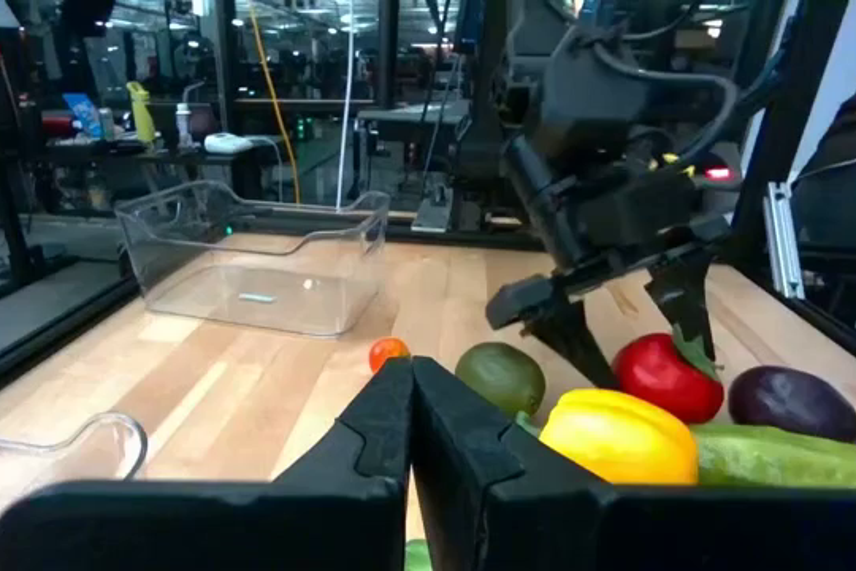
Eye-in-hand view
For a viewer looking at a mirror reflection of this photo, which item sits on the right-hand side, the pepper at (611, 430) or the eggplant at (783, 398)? The pepper
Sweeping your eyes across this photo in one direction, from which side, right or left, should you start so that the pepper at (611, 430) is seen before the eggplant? Left
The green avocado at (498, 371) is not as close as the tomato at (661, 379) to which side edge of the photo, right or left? Right
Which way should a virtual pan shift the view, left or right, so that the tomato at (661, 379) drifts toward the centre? Right
